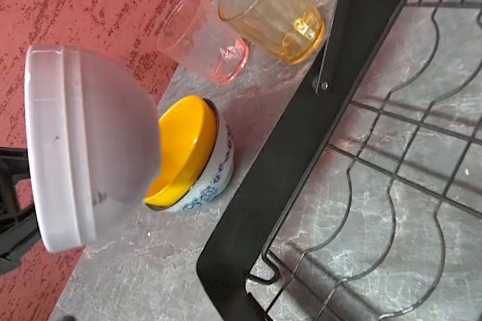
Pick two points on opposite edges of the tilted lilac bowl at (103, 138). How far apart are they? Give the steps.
Actual span ≈ 10.2 cm
Opposite edges: (86, 50), (102, 242)
Span in the image = √((102 − 86)² + (242 − 50)²) = 193 px
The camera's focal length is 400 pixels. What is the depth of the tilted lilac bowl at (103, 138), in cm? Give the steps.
Distance = focal length × actual span ÷ span in the image = 400 × 10.2 ÷ 193 = 21.1 cm
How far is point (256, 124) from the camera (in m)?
0.432
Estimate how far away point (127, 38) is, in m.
0.665
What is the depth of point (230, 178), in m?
0.395
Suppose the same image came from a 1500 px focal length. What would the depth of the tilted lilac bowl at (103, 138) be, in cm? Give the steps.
Distance = focal length × actual span ÷ span in the image = 1500 × 10.2 ÷ 193 = 79.3 cm
